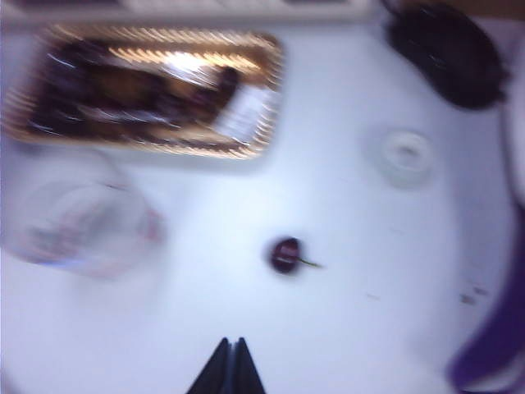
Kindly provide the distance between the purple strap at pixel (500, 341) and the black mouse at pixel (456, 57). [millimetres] 230
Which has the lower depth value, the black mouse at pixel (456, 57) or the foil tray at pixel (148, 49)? black mouse
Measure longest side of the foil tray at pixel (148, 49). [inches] 9.3
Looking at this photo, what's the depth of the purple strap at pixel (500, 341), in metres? 0.266
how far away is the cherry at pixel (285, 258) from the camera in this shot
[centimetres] 27.8
